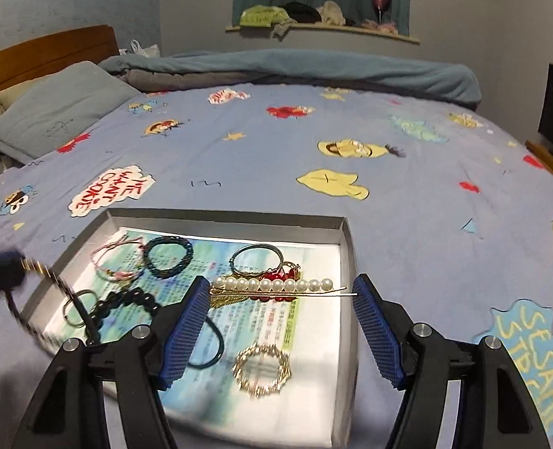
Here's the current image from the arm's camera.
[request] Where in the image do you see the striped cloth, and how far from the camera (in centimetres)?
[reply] I don't see a striped cloth.
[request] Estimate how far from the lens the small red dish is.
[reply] I don't see any small red dish in this image.
